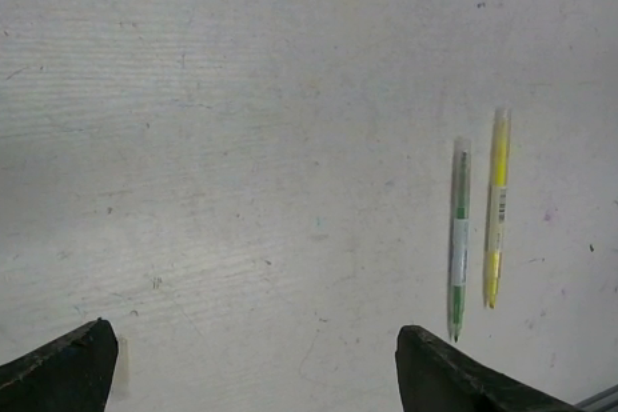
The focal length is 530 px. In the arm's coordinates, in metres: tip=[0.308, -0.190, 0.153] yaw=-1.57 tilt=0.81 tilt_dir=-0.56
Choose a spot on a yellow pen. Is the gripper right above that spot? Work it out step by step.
Yellow pen: pixel (502, 115)
Spot straight below the gripper: (131, 257)
Error right in the image ≈ 0.261 m
Error up in the image ≈ 0.080 m
Image right, in the arm's axes = (cos(yaw), sin(yaw)) = (cos(-1.57), sin(-1.57)) = (0.001, -1.000)
Image up, in the arm's axes = (-sin(yaw), cos(yaw)) = (1.000, 0.001)
Move = error right × image right + error up × image up = 0.261 × (0.001, -1.000) + 0.080 × (1.000, 0.001) = (0.080, -0.261) m
Goal = tip + move = (0.308, -0.190) + (0.080, -0.261) = (0.388, -0.451) m
Length of the move = √(0.080² + (-0.261)²) = 0.273 m
Lined up (within 0.02 m)? 0.273 ≥ 0.02, so no
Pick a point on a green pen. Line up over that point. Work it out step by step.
Green pen: pixel (461, 175)
Spot straight below the gripper: (131, 257)
Error right in the image ≈ 0.226 m
Error up in the image ≈ 0.039 m
Image right, in the arm's axes = (cos(yaw), sin(yaw)) = (cos(-1.57), sin(-1.57)) = (0.001, -1.000)
Image up, in the arm's axes = (-sin(yaw), cos(yaw)) = (1.000, 0.001)
Move = error right × image right + error up × image up = 0.226 × (0.001, -1.000) + 0.039 × (1.000, 0.001) = (0.039, -0.226) m
Goal = tip + move = (0.308, -0.190) + (0.039, -0.226) = (0.347, -0.416) m
Length of the move = √(0.039² + (-0.226)²) = 0.229 m
Already lined up (within 0.02 m)? 0.229 ≥ 0.02, so no
